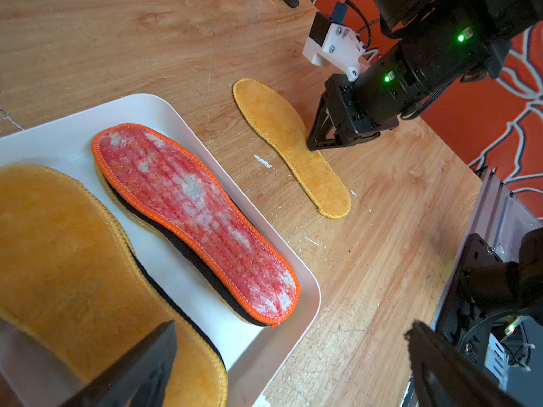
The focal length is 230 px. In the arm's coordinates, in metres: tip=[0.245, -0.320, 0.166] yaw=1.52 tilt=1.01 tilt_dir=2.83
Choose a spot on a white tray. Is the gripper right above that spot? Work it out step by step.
White tray: pixel (254, 349)
Where the gripper would land: (231, 333)
Error right in the image ≈ 0.022 m
Error up in the image ≈ -0.013 m
Image right, in the arm's axes = (cos(yaw), sin(yaw)) = (cos(1.52), sin(1.52)) = (0.051, 0.999)
Image up, in the arm's axes = (-sin(yaw), cos(yaw)) = (-0.999, 0.051)
Move = error right · image right + error up · image up = 0.022 · (0.051, 0.999) + (-0.013) · (-0.999, 0.051) = (0.014, 0.021) m
Goal = tip + move = (0.245, -0.320) + (0.014, 0.021) = (0.259, -0.299) m
Distance to move = √(0.014² + 0.021²) = 0.025 m
Lined up (within 0.02 m)? 0.025 ≥ 0.02, so no
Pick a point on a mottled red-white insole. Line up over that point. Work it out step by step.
Mottled red-white insole: pixel (159, 177)
Where the gripper would land: (231, 333)
Error right in the image ≈ -0.084 m
Error up in the image ≈ 0.121 m
Image right, in the arm's axes = (cos(yaw), sin(yaw)) = (cos(1.52), sin(1.52)) = (0.051, 0.999)
Image up, in the arm's axes = (-sin(yaw), cos(yaw)) = (-0.999, 0.051)
Move = error right · image right + error up · image up = -0.084 · (0.051, 0.999) + 0.121 · (-0.999, 0.051) = (-0.125, -0.078) m
Goal = tip + move = (0.245, -0.320) + (-0.125, -0.078) = (0.120, -0.398) m
Distance to move = √((-0.125)² + (-0.078)²) = 0.147 m
Already lined up (within 0.02 m)? 0.147 ≥ 0.02, so no
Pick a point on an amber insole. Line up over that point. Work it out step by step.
Amber insole: pixel (55, 275)
Where the gripper would land: (231, 333)
Error right in the image ≈ -0.128 m
Error up in the image ≈ 0.033 m
Image right, in the arm's axes = (cos(yaw), sin(yaw)) = (cos(1.52), sin(1.52)) = (0.051, 0.999)
Image up, in the arm's axes = (-sin(yaw), cos(yaw)) = (-0.999, 0.051)
Move = error right · image right + error up · image up = -0.128 · (0.051, 0.999) + 0.033 · (-0.999, 0.051) = (-0.039, -0.126) m
Goal = tip + move = (0.245, -0.320) + (-0.039, -0.126) = (0.206, -0.446) m
Distance to move = √((-0.039)² + (-0.126)²) = 0.132 m
Already lined up (within 0.02 m)? 0.132 ≥ 0.02, so no
